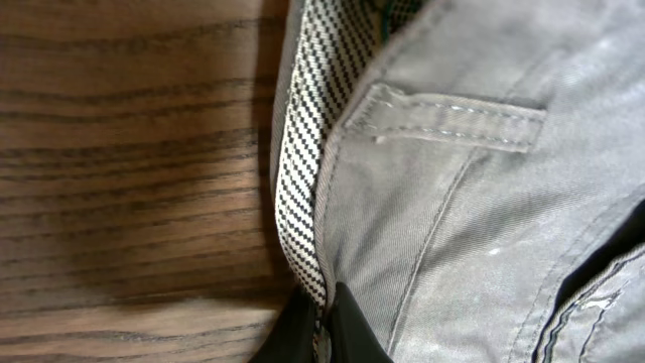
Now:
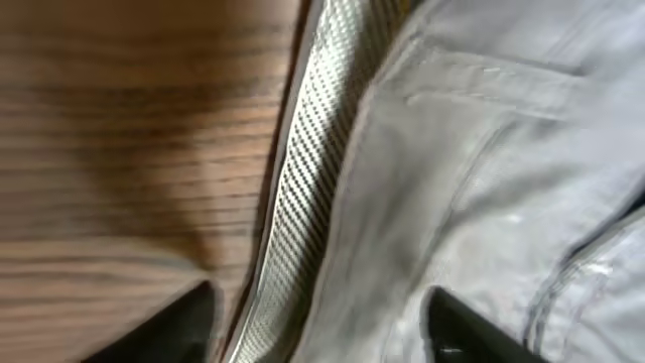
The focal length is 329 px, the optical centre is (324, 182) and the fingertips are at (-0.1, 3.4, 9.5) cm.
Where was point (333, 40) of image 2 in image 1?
[309, 96]
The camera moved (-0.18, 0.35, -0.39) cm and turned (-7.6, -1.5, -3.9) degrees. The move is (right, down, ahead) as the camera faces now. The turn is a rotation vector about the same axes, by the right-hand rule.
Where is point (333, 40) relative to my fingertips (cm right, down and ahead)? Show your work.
In image 1: (309, 96)
Lens distortion: small
With the camera's turn undone = (309, 96) rotated by (7.6, 1.5, 3.9) degrees = (325, 47)
Disparity in x = 325 − 333 = -8 px, too small to triangulate
Estimated depth ≈ 8.0 cm
Right of the camera = (x − centre x) × depth ÷ focal length = (333 − 324) × 8.0 ÷ 329 = 0.2 cm
Down from the camera = (y − centre y) × depth ÷ focal length = (40 − 182) × 8.0 ÷ 329 = -3.5 cm
Offset = (right, down, depth) − fingertips = (0.2, -3.5, 8.0) − (-0.1, 3.4, 9.5) = (0.3, -6.9, -1.5) cm
Between the fingers? no
